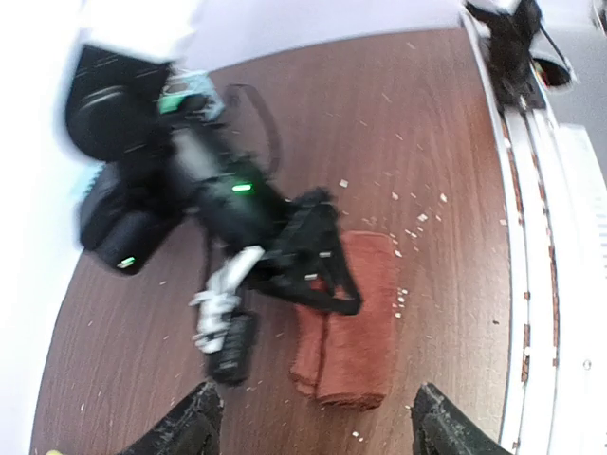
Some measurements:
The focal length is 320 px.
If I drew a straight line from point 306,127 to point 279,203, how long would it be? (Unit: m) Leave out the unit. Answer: 0.258
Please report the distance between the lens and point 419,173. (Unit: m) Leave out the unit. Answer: 0.340
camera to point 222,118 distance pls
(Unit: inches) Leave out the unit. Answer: 21.0
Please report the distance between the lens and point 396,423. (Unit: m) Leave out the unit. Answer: 0.233
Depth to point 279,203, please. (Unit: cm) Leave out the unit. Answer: 22.0
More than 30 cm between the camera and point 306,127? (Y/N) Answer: Y
